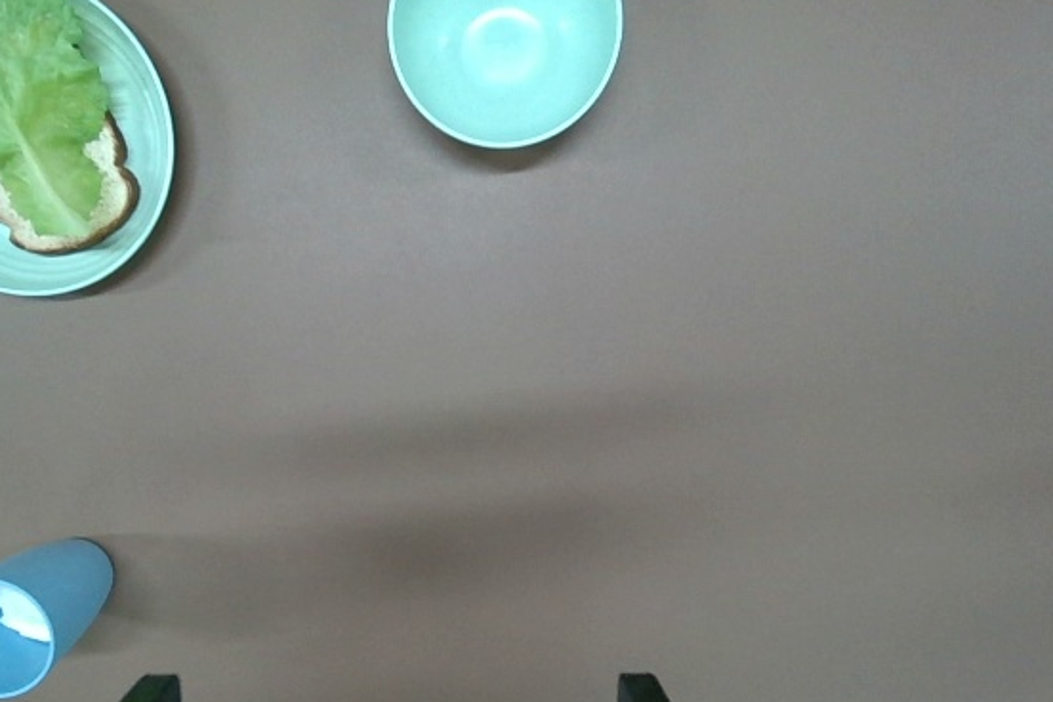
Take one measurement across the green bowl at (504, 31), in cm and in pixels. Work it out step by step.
Actual size ≈ 13.5 cm
Edge pixels: (390, 46), (619, 46)
Size in the image = 619 - 390 = 229 px
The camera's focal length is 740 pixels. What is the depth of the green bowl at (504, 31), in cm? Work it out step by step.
Depth = focal length · actual size / size in the image = 740 · 13.5 / 229 = 43.6 cm
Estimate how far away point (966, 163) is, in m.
0.481
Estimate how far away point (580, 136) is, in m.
0.484
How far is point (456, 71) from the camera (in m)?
0.468
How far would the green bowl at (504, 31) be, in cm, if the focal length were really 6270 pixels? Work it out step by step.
Depth = focal length · actual size / size in the image = 6270 · 13.5 / 229 = 369.6 cm
